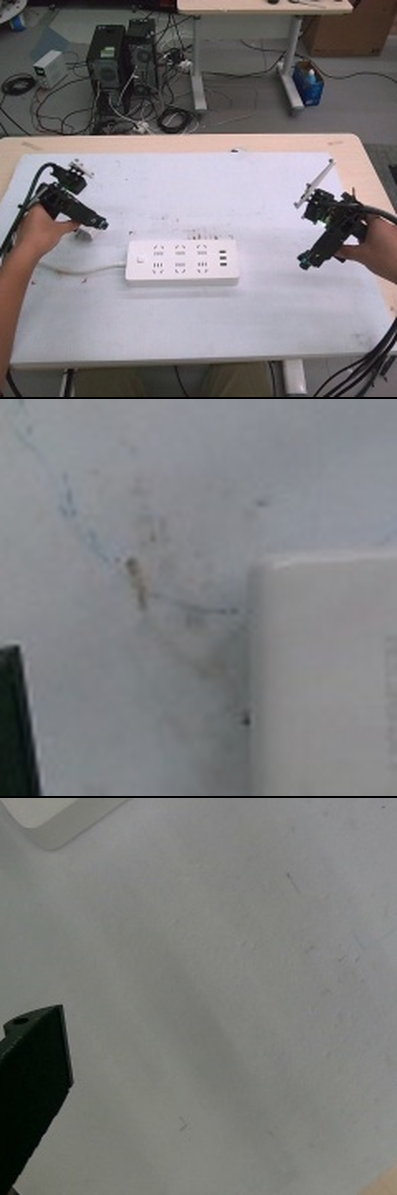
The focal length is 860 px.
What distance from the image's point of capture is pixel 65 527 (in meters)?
0.175

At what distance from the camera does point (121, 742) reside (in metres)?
0.164

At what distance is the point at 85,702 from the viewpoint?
167 mm

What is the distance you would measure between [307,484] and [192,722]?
0.163 ft

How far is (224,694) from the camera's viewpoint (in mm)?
161

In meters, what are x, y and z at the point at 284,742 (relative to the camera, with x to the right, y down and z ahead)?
(0.013, 0.022, 0.130)

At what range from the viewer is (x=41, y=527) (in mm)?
176

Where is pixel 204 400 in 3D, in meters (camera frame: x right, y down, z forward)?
(0.002, -0.038, 0.173)

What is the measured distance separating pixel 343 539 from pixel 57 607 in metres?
0.056

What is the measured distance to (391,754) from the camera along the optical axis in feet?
0.411

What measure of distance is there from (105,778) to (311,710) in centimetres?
5.1

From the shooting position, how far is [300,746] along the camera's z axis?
5.07 inches

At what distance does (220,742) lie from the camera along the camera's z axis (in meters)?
0.160

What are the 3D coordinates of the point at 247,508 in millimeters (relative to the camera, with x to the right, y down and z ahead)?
(10, -17, 167)

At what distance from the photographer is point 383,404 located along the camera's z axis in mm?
165
